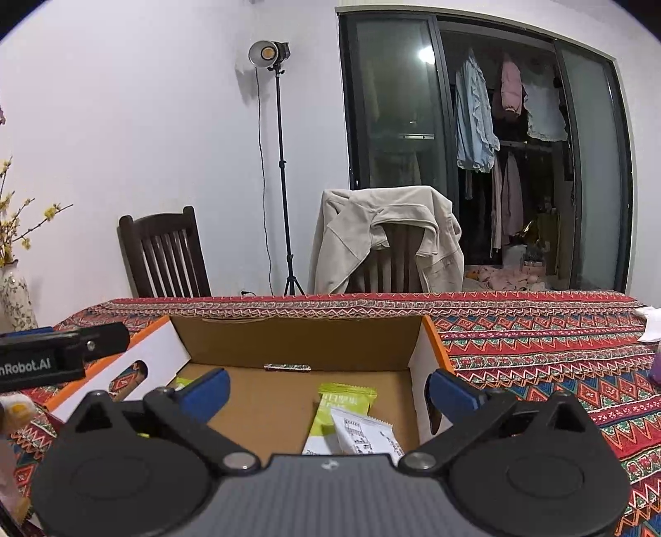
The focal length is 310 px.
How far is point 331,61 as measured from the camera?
4.930 ft

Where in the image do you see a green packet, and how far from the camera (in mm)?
(326,417), 241 mm

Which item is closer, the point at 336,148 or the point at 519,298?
the point at 519,298

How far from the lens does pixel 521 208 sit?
9.003 feet

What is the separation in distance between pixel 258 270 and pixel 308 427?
153.3 cm

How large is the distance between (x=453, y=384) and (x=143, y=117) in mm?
1168

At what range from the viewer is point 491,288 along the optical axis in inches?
109.81

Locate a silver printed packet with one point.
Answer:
[366,438]

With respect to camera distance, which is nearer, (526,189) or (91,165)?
(91,165)

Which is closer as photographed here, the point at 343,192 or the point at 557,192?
the point at 343,192

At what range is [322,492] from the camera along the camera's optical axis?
0.155 feet

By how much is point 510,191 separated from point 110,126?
126.37 inches

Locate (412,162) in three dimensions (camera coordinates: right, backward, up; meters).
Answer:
(0.525, -1.810, 0.880)

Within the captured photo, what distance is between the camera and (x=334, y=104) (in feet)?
5.24

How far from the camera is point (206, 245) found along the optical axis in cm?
124.0

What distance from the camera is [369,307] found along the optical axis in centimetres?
54.5

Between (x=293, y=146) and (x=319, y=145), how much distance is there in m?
0.15

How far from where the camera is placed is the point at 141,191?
831 mm

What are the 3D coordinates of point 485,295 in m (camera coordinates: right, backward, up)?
(0.303, -0.549, 0.007)
